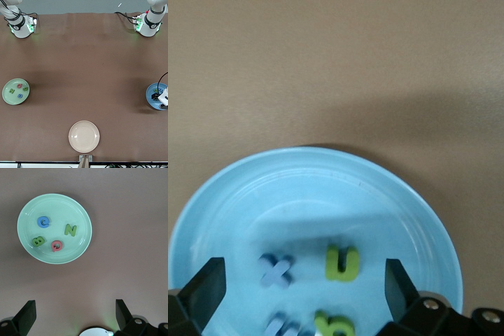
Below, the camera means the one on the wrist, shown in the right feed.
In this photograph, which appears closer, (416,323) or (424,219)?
(416,323)

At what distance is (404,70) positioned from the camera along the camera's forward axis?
17.6 cm

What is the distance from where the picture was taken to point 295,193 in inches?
7.49

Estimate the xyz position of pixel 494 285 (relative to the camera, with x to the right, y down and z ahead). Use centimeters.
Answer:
(11.2, 8.3, 19.6)

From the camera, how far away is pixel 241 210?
19.4cm

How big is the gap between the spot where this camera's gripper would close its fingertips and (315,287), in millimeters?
48

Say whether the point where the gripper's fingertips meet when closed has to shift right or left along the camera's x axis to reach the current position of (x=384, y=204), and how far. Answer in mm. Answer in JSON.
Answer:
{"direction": "right", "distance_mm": 51}

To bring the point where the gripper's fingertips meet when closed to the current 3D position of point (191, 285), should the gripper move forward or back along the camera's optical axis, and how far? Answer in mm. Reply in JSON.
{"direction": "back", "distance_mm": 49}

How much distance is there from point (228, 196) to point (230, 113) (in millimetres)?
59

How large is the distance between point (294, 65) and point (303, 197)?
9.0cm

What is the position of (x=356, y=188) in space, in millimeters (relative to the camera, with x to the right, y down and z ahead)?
(14, 14, 185)

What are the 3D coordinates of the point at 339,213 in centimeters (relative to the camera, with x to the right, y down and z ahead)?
(0.3, 3.2, 19.1)

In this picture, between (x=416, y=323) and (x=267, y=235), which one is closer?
(x=416, y=323)

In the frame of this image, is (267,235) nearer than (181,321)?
No

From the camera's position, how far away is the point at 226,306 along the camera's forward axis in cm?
20.7

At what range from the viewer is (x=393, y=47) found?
0.571ft

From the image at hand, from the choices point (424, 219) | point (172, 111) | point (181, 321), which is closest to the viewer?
point (181, 321)

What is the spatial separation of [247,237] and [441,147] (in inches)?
5.96

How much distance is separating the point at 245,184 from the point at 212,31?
10.6cm

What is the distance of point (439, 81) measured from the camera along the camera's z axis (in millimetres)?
176

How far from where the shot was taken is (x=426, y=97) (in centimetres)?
17.8

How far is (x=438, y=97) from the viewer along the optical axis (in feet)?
0.582

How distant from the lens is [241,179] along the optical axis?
183 millimetres

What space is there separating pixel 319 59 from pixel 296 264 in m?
0.146

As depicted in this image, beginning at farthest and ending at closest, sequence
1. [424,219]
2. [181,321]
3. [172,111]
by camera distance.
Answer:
[172,111] > [424,219] > [181,321]

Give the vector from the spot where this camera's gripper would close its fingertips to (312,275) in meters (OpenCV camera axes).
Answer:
(0.001, 0.016, 0.038)

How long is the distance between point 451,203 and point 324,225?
0.089 meters
